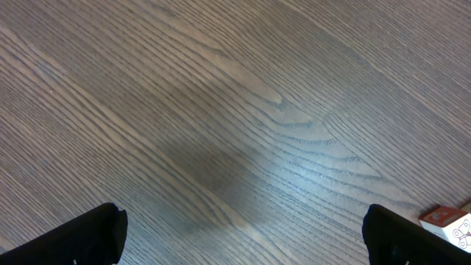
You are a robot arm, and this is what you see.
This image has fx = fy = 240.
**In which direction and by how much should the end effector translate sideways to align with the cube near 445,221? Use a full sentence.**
Measured sideways from the fingers, the position of the cube near 445,221 is 7.8 inches right.

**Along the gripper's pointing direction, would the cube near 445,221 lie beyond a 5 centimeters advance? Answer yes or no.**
yes

